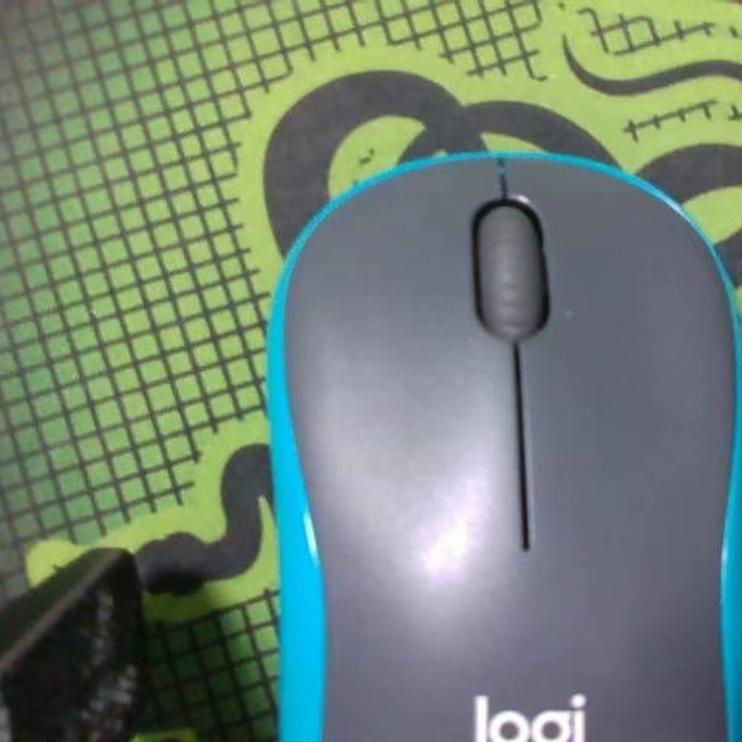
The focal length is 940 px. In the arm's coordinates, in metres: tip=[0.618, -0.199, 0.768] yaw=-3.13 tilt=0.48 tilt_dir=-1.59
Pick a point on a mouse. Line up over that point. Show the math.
Mouse: at (513, 466)
Where the gripper would land: (488, 607)
Gap right in the picture ≈ 0.000 m
Gap up in the picture ≈ 0.019 m
Picture right, in the arm's axes = (cos(yaw), sin(yaw)) = (cos(-3.13), sin(-3.13)) = (-1.000, -0.012)
Picture up, in the arm's axes = (-sin(yaw), cos(yaw)) = (0.012, -1.000)
Move = gap right * picture right + gap up * picture up = 0.000 * (-1.000, -0.012) + 0.019 * (0.012, -1.000) = (0.000, -0.019) m
Target = tip + move = (0.618, -0.199) + (0.000, -0.019) = (0.618, -0.218) m
Distance to move = sqrt(0.000^2 + (-0.019)^2) = 0.019 m
Lined up before moving (within 0.02 m)? 0.019 < 0.02, so yes
